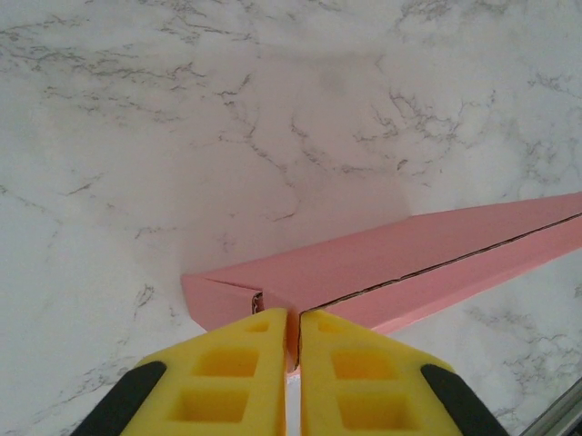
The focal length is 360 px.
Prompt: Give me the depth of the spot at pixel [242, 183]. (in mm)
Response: 241 millimetres

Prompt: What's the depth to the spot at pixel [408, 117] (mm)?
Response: 312 millimetres

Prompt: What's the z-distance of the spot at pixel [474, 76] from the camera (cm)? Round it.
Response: 35 centimetres

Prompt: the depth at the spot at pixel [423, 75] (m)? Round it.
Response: 0.32 metres

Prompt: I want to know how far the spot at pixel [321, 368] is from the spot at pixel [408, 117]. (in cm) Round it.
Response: 29 centimetres

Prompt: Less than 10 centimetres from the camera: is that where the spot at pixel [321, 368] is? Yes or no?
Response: yes

